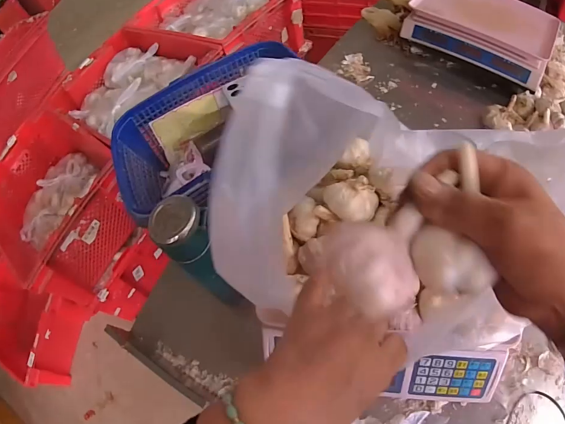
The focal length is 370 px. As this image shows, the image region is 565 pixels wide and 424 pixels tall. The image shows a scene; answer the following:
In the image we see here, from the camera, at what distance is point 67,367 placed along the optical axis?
4.678 feet

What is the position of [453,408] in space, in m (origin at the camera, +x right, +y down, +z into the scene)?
(0.245, 0.289, 0.450)

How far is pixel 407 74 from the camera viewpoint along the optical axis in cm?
76.8

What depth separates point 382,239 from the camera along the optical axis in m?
0.183

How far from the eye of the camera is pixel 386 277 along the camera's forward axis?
17.6cm

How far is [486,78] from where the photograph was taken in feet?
2.381

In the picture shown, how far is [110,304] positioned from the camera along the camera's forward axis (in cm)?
109.2

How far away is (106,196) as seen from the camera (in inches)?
37.99

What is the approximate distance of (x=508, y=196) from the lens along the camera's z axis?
16.8cm

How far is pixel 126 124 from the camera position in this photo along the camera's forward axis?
0.585 m
